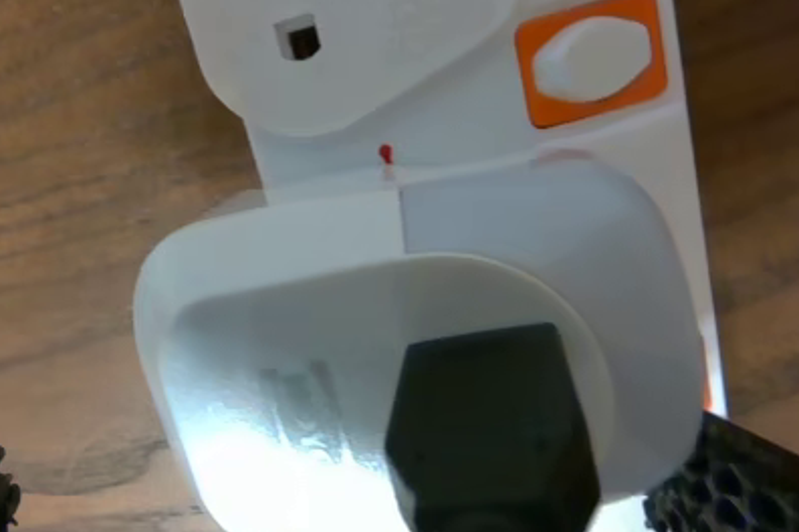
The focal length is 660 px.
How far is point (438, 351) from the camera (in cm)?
6.9
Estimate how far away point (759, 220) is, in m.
0.11
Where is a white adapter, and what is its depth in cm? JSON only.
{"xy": [329, 367], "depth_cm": 7.6}
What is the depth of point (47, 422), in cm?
16.3
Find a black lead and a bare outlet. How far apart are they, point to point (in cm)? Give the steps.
Black lead: at (481, 438), depth ~ 5.3 cm
Bare outlet: at (329, 5), depth ~ 9.3 cm
Offset across the image ~ 5.1 cm
Depth offset = 9.3 - 5.3 = 4.0 cm
Total distance = sqrt(offset across the image**2 + depth offset**2) = sqrt(5.1**2 + 4.0**2) = 6.5 cm
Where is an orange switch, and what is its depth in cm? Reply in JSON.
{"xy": [592, 55], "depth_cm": 9.2}
